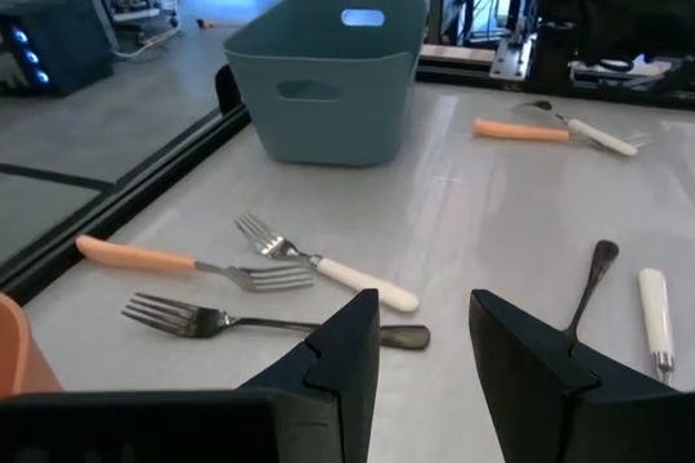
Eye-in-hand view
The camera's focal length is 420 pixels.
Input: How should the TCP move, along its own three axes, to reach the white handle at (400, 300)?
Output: 0.1 cm to the right / 9.7 cm down / 18.1 cm forward
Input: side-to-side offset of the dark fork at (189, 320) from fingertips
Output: 14.9 cm to the left
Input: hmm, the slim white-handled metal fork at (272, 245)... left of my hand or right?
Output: left
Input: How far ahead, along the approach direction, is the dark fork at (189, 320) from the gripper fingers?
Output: ~15.8 cm
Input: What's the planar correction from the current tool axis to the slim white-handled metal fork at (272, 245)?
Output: 10.7 cm to the left / 7.3 cm down
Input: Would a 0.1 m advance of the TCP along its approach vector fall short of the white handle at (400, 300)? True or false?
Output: true
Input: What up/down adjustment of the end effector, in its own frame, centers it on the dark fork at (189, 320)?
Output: 10.2 cm down
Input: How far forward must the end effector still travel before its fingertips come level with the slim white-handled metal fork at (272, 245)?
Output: ~23.2 cm
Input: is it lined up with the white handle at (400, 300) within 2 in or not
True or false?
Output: false
